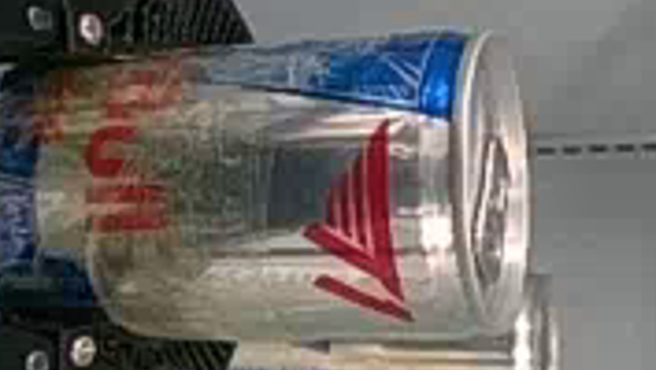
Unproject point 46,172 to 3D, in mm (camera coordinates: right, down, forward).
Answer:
(-42, -2, 137)

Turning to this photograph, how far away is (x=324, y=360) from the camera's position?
27.2 cm

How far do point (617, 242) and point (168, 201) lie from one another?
1.125ft

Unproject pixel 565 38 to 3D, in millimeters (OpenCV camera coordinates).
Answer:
(98, -61, 322)

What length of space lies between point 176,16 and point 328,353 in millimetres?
139

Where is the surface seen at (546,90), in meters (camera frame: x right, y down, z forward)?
(0.102, -0.044, 0.364)

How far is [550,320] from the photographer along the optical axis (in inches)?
10.60

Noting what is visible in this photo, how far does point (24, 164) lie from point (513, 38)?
9.22 inches

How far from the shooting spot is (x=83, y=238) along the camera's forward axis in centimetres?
13.5

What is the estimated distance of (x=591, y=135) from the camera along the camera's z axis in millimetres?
403

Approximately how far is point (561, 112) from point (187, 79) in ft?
0.92

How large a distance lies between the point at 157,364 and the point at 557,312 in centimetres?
30.9

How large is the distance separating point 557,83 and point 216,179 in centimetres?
26.5

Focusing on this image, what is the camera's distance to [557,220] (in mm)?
435

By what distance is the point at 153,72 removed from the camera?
0.14 metres

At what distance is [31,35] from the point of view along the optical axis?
0.445ft

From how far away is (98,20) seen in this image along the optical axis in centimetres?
14.5

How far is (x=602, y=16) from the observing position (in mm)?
305
